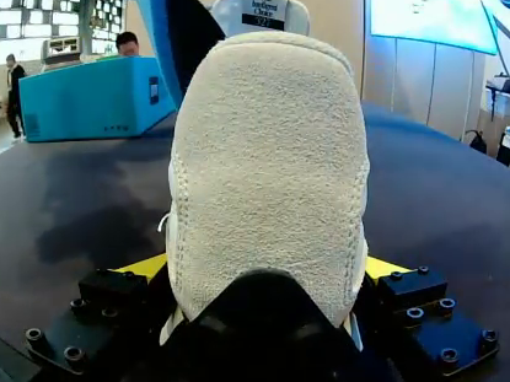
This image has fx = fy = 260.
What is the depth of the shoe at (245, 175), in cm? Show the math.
Real span: about 6.3 cm
Edges: (169, 172), (365, 181)
Apparent span = sqrt((365 - 169)^2 + (181 - 172)^2) = 196 px
Depth = focal length * real span / apparent span = 260 * 6.3 / 196 = 8.4 cm
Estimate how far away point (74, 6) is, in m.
4.065
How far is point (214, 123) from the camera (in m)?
0.078
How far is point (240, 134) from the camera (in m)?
0.077
